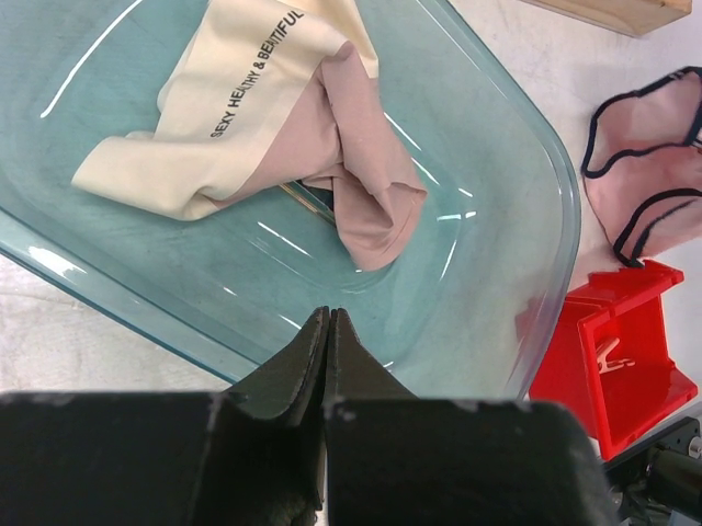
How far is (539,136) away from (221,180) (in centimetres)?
22.2

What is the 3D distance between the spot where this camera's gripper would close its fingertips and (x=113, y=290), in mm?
94

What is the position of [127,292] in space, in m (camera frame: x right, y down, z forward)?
(-0.091, 0.010, 0.177)

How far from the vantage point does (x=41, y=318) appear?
0.778ft

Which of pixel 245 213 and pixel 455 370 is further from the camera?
pixel 455 370

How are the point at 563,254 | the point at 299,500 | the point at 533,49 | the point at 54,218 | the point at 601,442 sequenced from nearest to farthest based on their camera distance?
the point at 299,500, the point at 54,218, the point at 563,254, the point at 601,442, the point at 533,49

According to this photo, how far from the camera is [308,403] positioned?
0.241 ft

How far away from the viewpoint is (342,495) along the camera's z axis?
3.0 cm

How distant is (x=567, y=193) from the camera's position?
31.2cm

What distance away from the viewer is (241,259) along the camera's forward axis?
11.22 inches

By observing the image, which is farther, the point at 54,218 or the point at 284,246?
the point at 284,246

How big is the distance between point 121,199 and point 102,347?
0.310 feet

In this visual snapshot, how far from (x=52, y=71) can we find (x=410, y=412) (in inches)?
11.32

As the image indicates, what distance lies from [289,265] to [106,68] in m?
0.159

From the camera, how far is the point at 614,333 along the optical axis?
45.5 cm

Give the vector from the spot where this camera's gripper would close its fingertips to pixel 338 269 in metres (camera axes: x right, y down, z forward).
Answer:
(-0.003, -0.016, 0.166)

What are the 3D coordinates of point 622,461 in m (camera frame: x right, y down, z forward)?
(0.294, 0.209, 0.457)

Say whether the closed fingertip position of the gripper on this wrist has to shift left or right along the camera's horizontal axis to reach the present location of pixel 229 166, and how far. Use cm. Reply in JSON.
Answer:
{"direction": "left", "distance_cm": 5.6}

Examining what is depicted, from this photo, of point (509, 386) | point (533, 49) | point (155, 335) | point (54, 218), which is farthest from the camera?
point (533, 49)

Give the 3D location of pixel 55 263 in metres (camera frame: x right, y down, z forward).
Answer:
(-0.112, -0.002, 0.164)

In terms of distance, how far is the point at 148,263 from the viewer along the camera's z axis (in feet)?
0.853

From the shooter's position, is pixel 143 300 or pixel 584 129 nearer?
pixel 143 300

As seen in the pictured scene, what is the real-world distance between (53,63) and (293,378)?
0.251 metres

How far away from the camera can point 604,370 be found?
0.433 meters

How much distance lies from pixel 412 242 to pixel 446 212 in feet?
0.139

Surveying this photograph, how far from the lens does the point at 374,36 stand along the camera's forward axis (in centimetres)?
32.4

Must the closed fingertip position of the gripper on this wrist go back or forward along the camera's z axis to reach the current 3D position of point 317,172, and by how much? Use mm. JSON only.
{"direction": "forward", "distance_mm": 98}
